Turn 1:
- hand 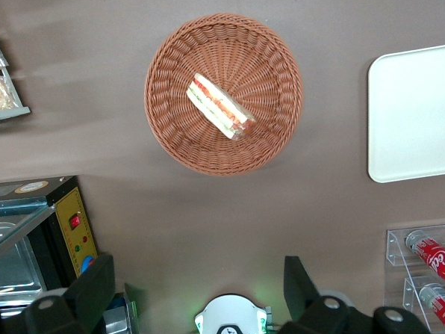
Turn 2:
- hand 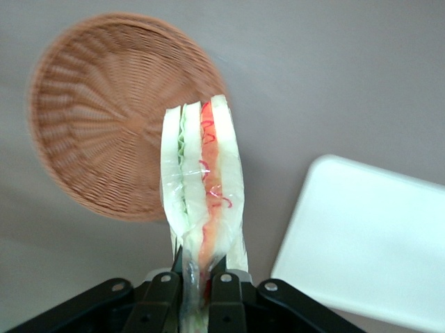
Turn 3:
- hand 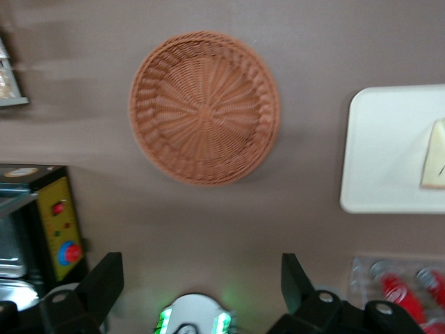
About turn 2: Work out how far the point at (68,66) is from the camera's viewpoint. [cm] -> approx. 38.7 centimetres
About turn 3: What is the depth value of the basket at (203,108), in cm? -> approx. 55.5 centimetres
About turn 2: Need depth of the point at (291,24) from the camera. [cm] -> approx. 39.7 centimetres
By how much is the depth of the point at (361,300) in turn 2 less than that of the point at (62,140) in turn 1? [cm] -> 11.9 centimetres
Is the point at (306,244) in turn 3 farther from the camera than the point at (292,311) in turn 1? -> yes
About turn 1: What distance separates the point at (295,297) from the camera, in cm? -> approx. 12.2 centimetres
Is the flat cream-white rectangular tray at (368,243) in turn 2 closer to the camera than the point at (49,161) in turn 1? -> yes
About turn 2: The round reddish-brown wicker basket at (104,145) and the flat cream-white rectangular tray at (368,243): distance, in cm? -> approx. 48.5 centimetres
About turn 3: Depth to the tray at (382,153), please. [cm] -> approx. 55.9 centimetres
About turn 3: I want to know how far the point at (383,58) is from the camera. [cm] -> approx. 50.2 centimetres
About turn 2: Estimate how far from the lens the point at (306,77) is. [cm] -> approx. 41.5 centimetres
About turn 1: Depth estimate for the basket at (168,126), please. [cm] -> approx. 58.2 centimetres
